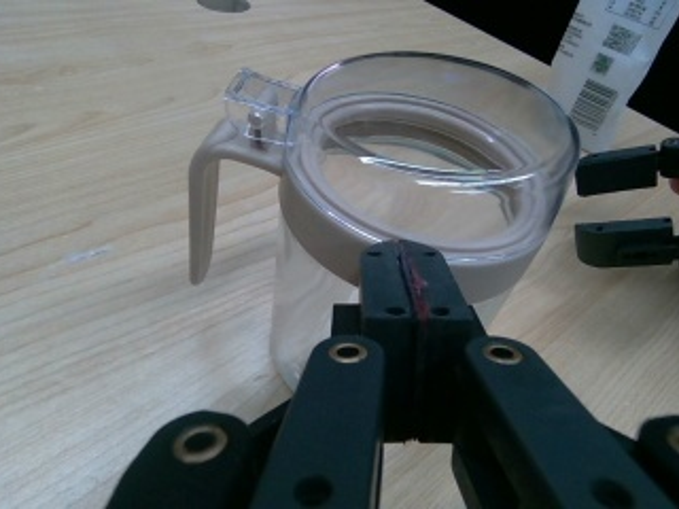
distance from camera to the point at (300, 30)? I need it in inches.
16.8 in
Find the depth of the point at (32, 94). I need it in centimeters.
28.8 cm
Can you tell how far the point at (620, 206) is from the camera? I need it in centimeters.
30.7 cm
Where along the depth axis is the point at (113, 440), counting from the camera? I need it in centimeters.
15.6 cm
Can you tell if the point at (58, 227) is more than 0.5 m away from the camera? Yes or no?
no
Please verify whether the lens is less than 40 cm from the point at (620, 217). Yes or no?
yes
